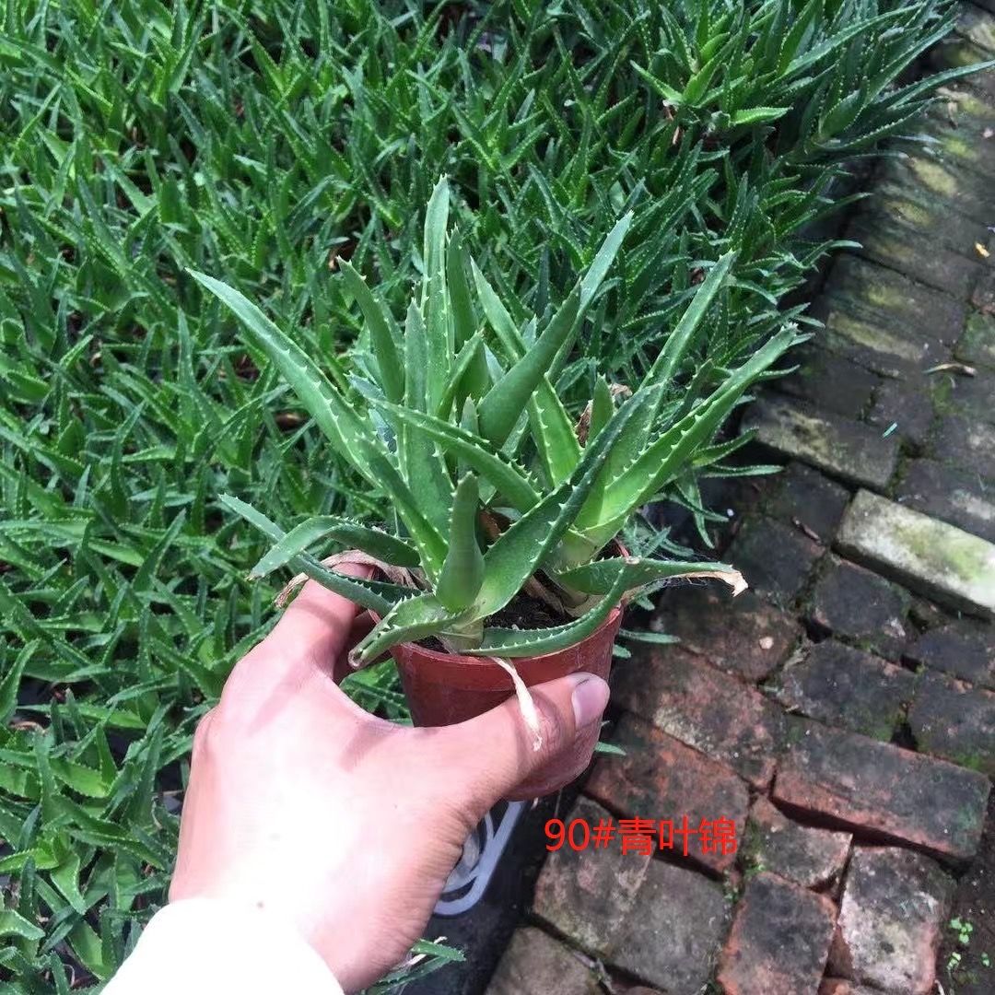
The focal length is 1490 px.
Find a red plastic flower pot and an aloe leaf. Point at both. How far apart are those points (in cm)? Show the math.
Red plastic flower pot: at (495, 685), depth ≈ 54.2 cm
Aloe leaf: at (336, 420), depth ≈ 54.4 cm
Offset across the image ≈ 11.2 cm
Depth offset = 54.4 − 54.2 = 0.2 cm
Distance = √(offset across the image² + depth offset²) = √(11.2² + 0.2²) = 11.2 cm
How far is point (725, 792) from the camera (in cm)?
77.8
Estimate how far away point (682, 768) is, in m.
0.784
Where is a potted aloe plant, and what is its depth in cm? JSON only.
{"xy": [497, 479], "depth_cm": 52.2}
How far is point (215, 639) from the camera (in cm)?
68.2
